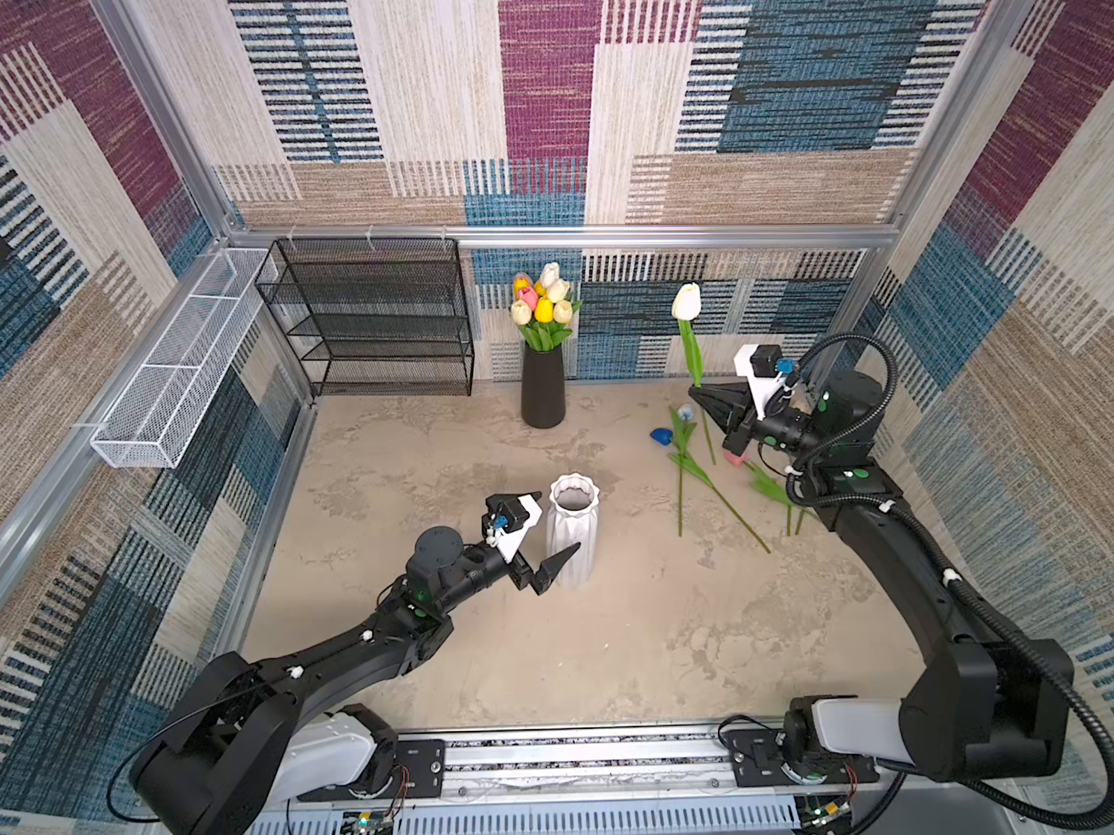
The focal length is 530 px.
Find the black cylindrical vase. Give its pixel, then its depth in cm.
(543, 375), 108.0 cm
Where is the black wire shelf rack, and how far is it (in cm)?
(412, 334), 117.2 cm
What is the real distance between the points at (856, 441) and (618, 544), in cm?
47.4
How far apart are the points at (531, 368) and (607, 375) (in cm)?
28.6
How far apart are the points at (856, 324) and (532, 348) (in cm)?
71.0
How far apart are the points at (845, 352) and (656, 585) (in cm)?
69.4
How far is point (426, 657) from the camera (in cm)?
63.4
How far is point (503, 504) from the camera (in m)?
0.741
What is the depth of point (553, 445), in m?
1.123
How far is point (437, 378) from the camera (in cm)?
126.2
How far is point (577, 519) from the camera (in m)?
0.764
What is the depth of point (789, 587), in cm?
92.5
